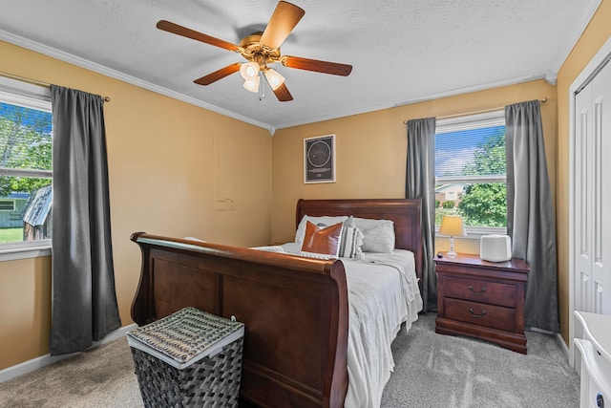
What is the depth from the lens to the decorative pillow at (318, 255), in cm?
264.5
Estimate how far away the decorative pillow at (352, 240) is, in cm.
276.4
